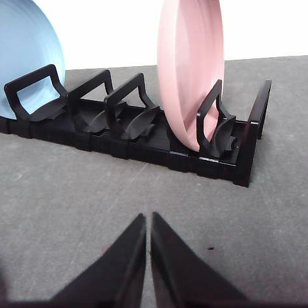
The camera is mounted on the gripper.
1. Is the distance from the camera to the surface at [176, 20] smaller than the distance from the camera to the pink dish seen at [190, 71]? True or false?
True
2. Is the distance from the camera to the surface at [94, 20] smaller than the distance from the camera to the black dish rack seen at [130, 131]? True or false?
False
3. Is the distance from the camera to the surface at [265, 209] smaller than the distance from the camera to the surface at [55, 65]? True or false?
True
